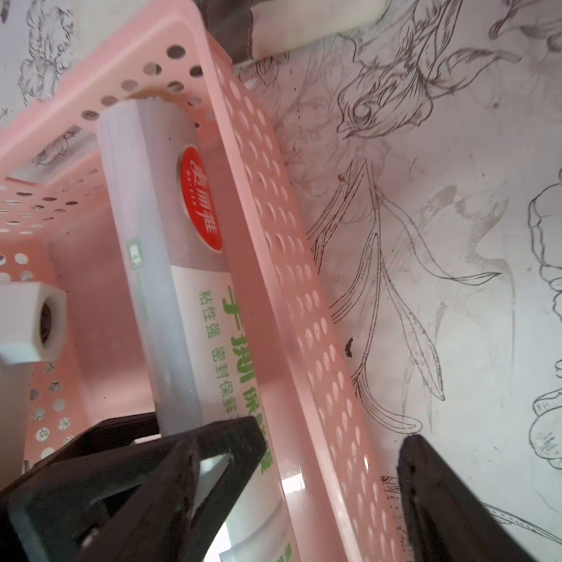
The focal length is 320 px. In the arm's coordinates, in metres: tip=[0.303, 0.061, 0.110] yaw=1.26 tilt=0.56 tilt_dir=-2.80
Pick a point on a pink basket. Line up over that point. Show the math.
Pink basket: pixel (26, 231)
Spot straight below the gripper: (327, 416)
Error right in the image ≈ -0.259 m
Error up in the image ≈ 0.077 m
Image right, in the arm's axes = (cos(yaw), sin(yaw)) = (cos(1.26), sin(1.26)) = (0.306, 0.952)
Image up, in the arm's axes = (-sin(yaw), cos(yaw)) = (-0.952, 0.306)
Move = error right × image right + error up × image up = -0.259 × (0.306, 0.952) + 0.077 × (-0.952, 0.306) = (-0.153, -0.223) m
New position = tip + move = (0.303, 0.061) + (-0.153, -0.223) = (0.150, -0.162) m
Distance to move = √((-0.153)² + (-0.223)²) = 0.270 m
Lined up already (within 0.02 m)? 0.270 ≥ 0.02, so no
